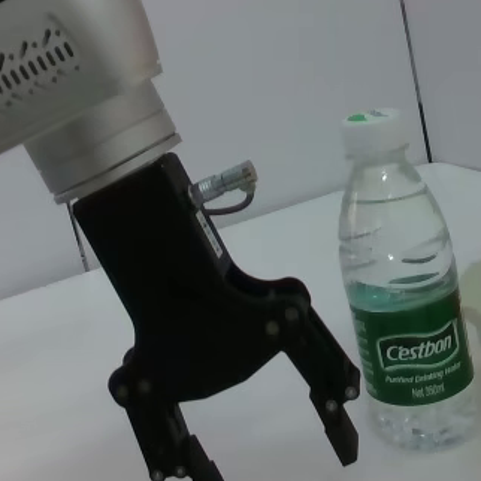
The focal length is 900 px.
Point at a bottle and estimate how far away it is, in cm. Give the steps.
Location: (407, 318)
Edge pixels: (369, 112), (432, 447)
Size in the image = sqrt((432 - 369)**2 + (447 - 112)**2) = 341 px
True size ~ 17.8 cm
Depth = focal length * true size / size in the image = 900 * 17.8 / 341 = 47.0 cm
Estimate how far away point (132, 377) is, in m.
0.379
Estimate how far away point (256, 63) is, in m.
0.940
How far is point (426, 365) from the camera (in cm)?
46.0
